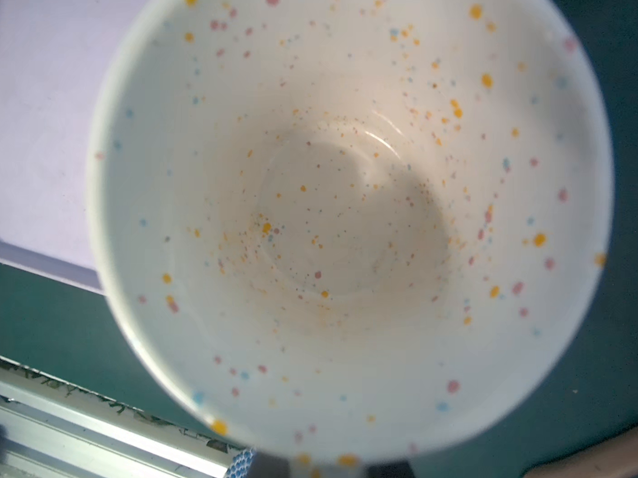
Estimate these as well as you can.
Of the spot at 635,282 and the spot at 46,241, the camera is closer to the spot at 635,282.
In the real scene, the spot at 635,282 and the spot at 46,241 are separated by 37.0 cm, point to point.
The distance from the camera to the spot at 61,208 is 20.4 cm.
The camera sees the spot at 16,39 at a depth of 19.5 cm.
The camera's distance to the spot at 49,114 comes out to 19.8 cm.
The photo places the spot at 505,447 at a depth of 19.6 cm.
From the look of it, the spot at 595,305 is 18.1 cm from the camera.
